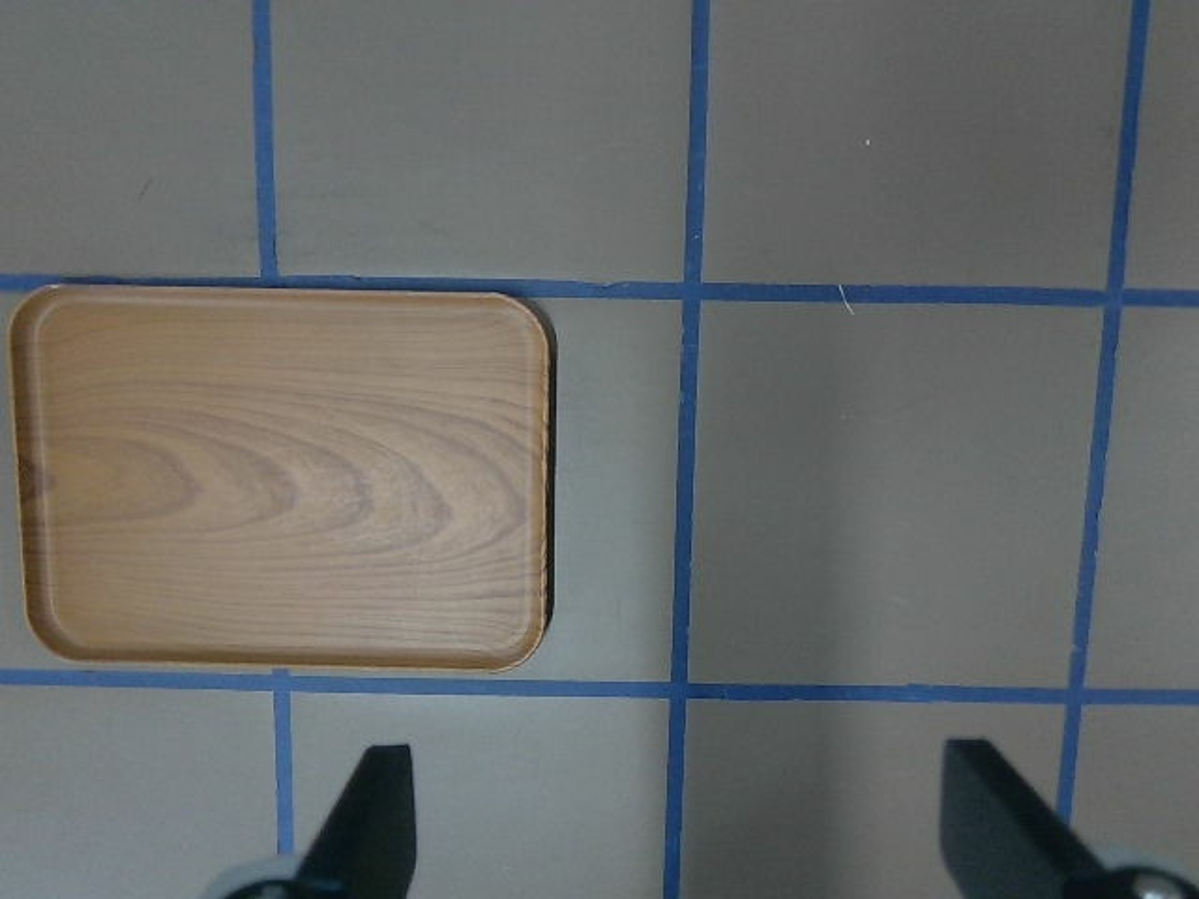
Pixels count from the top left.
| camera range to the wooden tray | 514 millimetres. |
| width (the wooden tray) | 311 millimetres. |
